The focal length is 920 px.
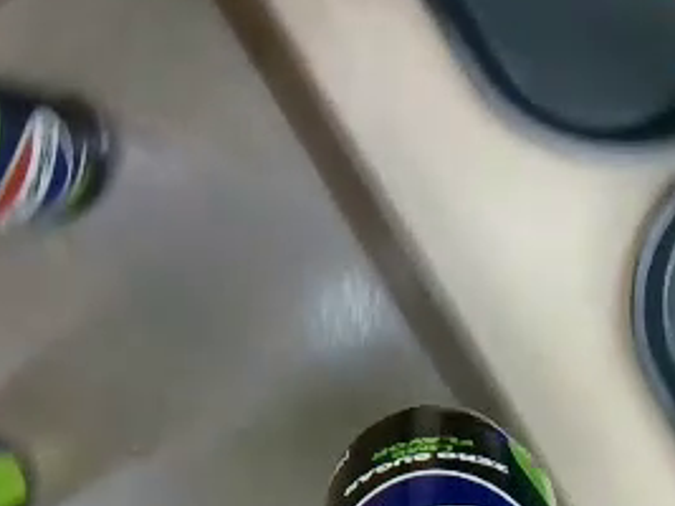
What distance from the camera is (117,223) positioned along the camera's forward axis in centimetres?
34.3

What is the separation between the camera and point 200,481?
34.6 cm

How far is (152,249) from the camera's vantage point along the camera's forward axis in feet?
1.123

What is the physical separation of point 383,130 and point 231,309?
86 mm

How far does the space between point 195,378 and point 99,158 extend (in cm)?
9.0

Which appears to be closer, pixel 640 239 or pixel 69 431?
pixel 640 239

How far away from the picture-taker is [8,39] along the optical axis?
34.5 cm

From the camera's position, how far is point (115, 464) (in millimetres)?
350

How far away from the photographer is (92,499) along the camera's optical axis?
1.154 ft

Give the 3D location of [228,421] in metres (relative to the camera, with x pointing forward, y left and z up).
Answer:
(0.343, 0.042, -0.063)

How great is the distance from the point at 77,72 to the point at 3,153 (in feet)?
0.331

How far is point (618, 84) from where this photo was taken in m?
0.320

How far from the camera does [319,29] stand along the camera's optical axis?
33.4 centimetres

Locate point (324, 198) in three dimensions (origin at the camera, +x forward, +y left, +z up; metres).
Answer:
(0.333, 0.005, 0.020)

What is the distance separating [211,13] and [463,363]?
16.0cm

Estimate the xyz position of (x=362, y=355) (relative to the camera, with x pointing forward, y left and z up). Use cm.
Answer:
(33.6, -0.9, -3.7)

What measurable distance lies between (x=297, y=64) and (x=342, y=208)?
0.181ft

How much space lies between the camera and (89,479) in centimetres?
35.1

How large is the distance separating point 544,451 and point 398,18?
0.557ft
